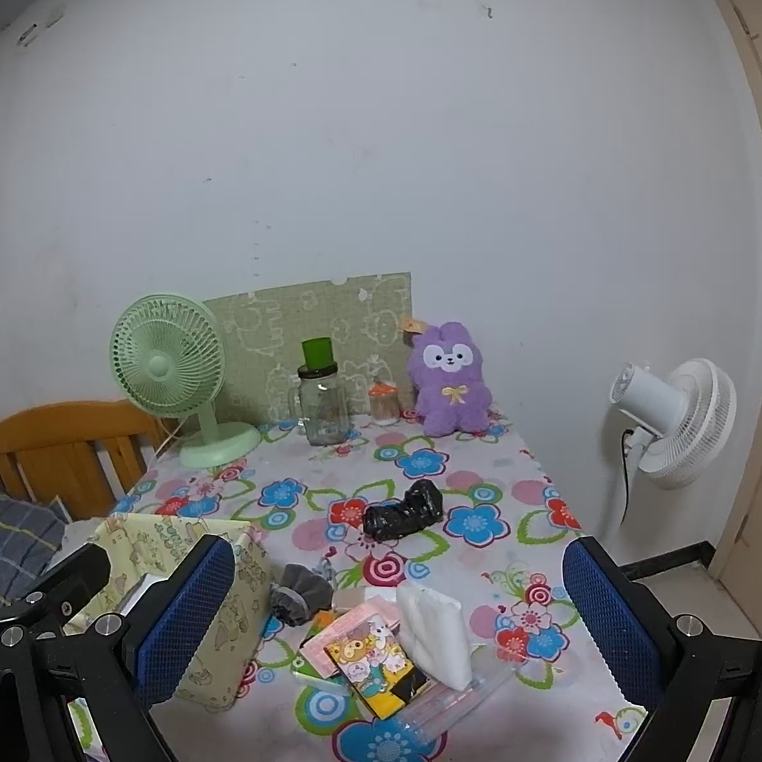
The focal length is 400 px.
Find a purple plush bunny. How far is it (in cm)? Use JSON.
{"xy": [445, 364], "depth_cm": 68.8}
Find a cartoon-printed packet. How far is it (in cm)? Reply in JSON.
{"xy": [370, 655], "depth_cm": 25.7}
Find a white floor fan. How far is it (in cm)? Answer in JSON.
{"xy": [685, 413], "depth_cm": 62.5}
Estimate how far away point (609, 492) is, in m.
0.935
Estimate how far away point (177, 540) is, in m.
0.353
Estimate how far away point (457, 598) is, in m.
0.357
